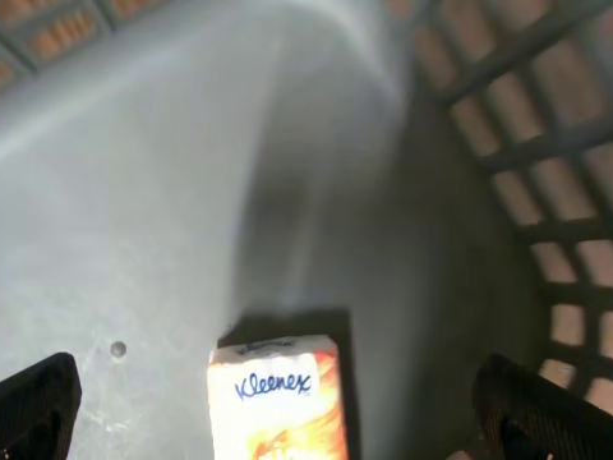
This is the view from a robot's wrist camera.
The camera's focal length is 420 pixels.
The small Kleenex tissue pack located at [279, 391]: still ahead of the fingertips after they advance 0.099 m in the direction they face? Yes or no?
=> no
